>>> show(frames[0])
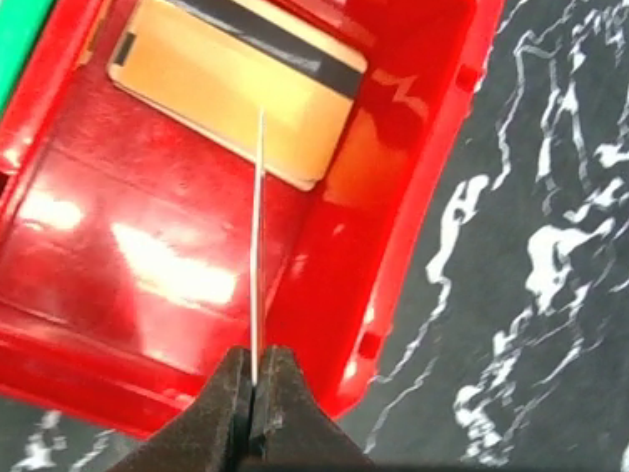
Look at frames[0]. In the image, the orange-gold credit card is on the left.
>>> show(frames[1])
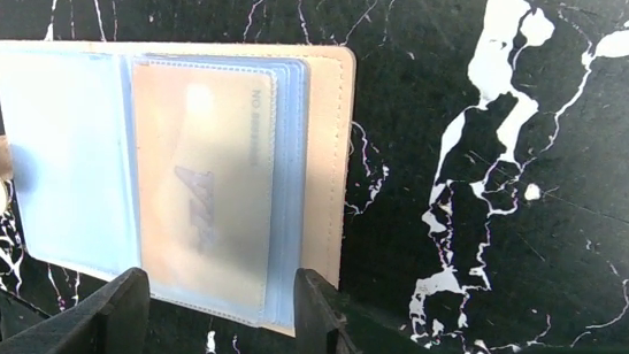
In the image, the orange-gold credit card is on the left.
